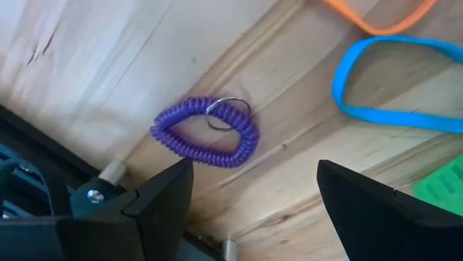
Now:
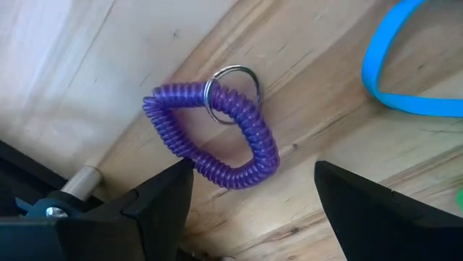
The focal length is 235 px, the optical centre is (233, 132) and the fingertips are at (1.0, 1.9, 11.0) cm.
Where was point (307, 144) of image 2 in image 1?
[293, 145]
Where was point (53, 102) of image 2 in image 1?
[95, 108]
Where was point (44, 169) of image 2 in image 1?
[82, 162]
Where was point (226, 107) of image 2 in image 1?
[224, 115]
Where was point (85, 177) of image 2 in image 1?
[115, 168]
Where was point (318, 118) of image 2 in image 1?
[301, 124]
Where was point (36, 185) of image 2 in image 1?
[76, 175]
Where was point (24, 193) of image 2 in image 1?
[68, 181]
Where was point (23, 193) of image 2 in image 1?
[67, 180]
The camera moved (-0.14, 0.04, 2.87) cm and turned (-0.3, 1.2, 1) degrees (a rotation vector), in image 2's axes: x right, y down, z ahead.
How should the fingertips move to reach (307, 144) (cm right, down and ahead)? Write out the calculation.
Match in image 1: (293, 145)
Lens distortion: small
Without the rotation = (293, 145) rotated by (0.3, -1.2, -1) degrees = (288, 143)
Parallax in x = 288 - 307 = -19 px
Pixels from centre = 288 - 233 = 55 px
Depth = (focal length × move right - pixels from centre × move ahead) / parallax = (235 × (-0.14) - 55 × 2.87) / (-19) = (-32.9 - 157.85) / (-19) = -190.75 / (-19) = 10.0 cm
Right of the camera = (x - centre x) × depth / focal length = (307 - 233) × 10.0 / 235 = 3.1 cm
Down from the camera = (y - centre y) × depth / focal length = (144 - 132) × 10.0 / 235 = 0.5 cm
Offset = (right, down, depth) - fingertips = (3.1, 0.5, 10.0) - (1.0, 1.9, 11.0) = (2.1, -1.4, -1.0) cm
If I closed now, would that point be between the fingertips? maybe
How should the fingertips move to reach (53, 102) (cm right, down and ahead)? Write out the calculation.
Match in image 1: (95, 108)
Lens distortion: small
Without the rotation = (95, 108) rotated by (0.3, -1.2, -1) degrees = (88, 109)
Parallax in x = 88 - 53 = 35 px
Pixels from centre = 88 - 233 = -145 px
Depth = (focal length × move right - pixels from centre × move ahead) / parallax = (235 × (-0.14) - (-145) × 2.87) / 35 = (-32.9 - (-416.15)) / 35 = 383.25 / 35 = 10.9 cm
Right of the camera = (x - centre x) × depth / focal length = (53 - 233) × 10.9 / 235 = -8.3 cm
Down from the camera = (y - centre y) × depth / focal length = (102 - 132) × 10.9 / 235 = -1.4 cm
Offset = (right, down, depth) - fingertips = (-8.3, -1.4, 10.9) - (1.0, 1.9, 11.0) = (-9.3, -3.3, -0.1) cm
If I closed now, would that point be between the fingertips? no
